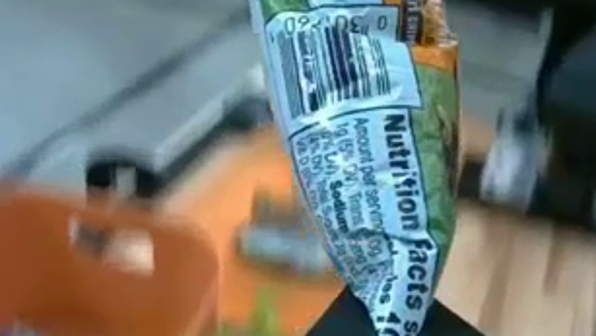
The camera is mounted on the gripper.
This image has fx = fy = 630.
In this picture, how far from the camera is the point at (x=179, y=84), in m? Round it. About 2.56 metres
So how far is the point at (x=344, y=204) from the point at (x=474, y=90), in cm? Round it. About 267 centimetres
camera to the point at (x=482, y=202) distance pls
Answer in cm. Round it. About 62 centimetres
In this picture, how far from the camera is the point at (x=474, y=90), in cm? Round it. About 265 centimetres
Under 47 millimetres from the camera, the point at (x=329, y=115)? No
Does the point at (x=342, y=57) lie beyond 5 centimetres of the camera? Yes
